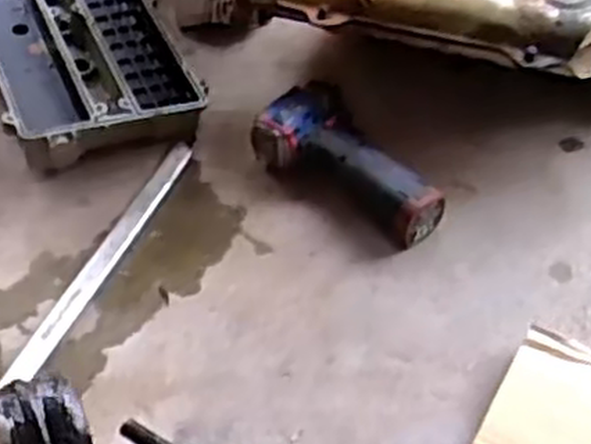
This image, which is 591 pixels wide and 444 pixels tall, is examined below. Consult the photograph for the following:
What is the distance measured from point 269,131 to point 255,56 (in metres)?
0.191

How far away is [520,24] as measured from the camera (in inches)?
33.72

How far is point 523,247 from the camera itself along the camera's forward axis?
2.865 ft

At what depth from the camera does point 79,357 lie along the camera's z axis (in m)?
0.815

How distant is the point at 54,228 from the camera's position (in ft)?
2.997

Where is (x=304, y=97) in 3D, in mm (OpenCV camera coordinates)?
(9, -124, 932)

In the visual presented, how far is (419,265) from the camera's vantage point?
2.852 feet

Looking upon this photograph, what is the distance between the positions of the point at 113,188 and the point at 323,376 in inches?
11.83

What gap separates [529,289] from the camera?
32.99 inches

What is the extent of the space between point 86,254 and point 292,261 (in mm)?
198

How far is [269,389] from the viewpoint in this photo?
0.792 metres

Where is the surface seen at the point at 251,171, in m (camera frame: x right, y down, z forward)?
(-0.045, -0.052, 0.948)

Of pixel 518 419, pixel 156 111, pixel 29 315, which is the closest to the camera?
pixel 518 419

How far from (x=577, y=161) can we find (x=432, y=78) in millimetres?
194

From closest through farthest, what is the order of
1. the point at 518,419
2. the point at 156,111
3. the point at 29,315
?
1. the point at 518,419
2. the point at 29,315
3. the point at 156,111

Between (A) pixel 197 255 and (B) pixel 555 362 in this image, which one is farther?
(A) pixel 197 255

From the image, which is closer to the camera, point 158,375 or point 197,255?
point 158,375

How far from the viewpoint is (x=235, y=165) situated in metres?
0.955

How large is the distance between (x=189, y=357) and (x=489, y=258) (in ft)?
0.935

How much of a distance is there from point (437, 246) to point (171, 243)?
250 millimetres

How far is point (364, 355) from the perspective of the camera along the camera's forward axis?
2.646 feet

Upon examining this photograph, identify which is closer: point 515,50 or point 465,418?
point 465,418

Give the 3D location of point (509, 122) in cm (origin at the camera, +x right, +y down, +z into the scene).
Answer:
(22.8, -10.7, 102.0)
